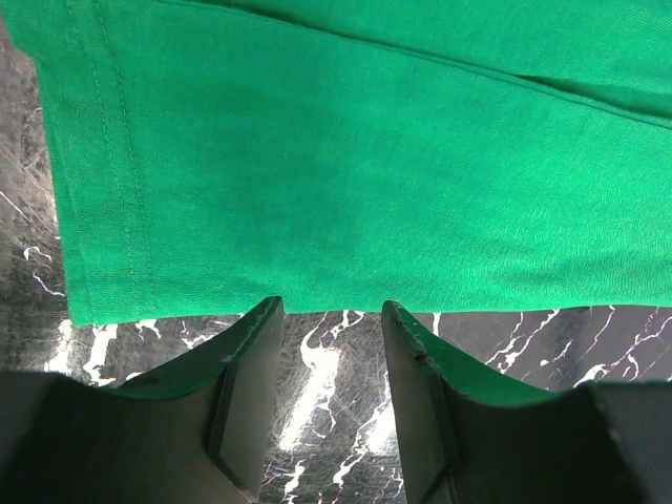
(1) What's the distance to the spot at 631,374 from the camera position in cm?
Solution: ~31.1 cm.
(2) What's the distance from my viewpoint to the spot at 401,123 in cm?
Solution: ~15.0 cm.
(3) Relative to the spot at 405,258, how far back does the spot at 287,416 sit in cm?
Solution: ~4.4 cm.
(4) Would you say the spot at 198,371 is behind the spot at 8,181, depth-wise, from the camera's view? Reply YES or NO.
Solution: NO.
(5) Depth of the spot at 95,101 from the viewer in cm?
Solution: ~12.0 cm.
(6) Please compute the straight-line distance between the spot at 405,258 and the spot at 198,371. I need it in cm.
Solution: ~12.2 cm.
